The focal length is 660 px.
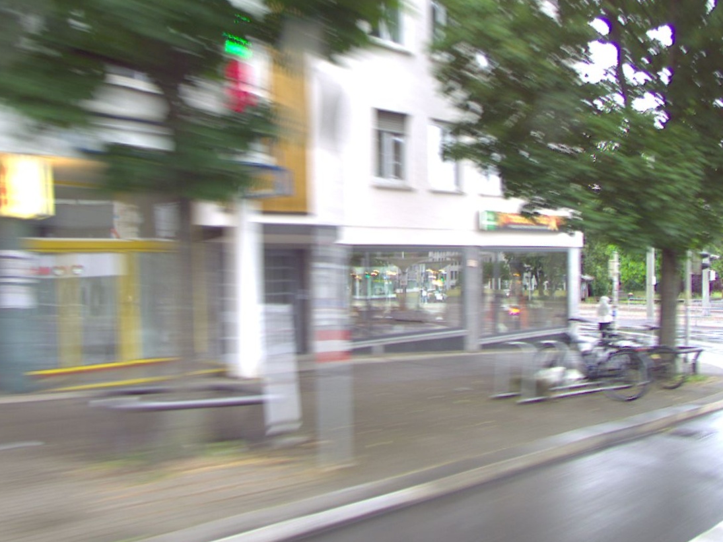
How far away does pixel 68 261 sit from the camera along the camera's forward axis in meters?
10.5

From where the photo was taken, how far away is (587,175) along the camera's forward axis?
35.3 ft

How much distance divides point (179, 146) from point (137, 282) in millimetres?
7157

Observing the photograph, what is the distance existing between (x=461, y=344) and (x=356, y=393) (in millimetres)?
8542

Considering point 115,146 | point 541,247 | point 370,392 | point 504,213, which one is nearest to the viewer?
point 115,146

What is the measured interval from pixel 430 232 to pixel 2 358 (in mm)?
10631

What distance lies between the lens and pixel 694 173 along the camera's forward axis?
33.8 feet

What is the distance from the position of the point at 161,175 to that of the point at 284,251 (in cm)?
860

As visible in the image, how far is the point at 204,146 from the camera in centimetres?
475

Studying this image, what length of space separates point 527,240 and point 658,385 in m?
8.25

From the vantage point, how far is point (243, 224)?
10.6m

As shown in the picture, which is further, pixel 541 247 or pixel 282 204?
pixel 541 247

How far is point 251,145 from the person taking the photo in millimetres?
4993

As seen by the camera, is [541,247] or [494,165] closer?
[494,165]

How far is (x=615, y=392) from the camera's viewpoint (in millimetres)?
10154

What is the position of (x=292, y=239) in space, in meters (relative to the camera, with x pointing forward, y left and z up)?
(13.58, 1.44, 0.63)

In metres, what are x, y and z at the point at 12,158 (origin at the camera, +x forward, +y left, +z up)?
(8.34, 4.66, 1.47)

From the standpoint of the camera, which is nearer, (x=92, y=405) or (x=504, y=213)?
(x=92, y=405)

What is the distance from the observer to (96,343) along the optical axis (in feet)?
36.0

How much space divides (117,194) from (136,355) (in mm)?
6597

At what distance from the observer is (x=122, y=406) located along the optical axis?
7573 mm

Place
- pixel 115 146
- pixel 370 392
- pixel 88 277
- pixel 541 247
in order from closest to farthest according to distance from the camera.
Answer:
1. pixel 115 146
2. pixel 370 392
3. pixel 88 277
4. pixel 541 247

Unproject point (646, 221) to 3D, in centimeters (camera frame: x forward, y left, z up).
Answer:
(1113, -447, 74)
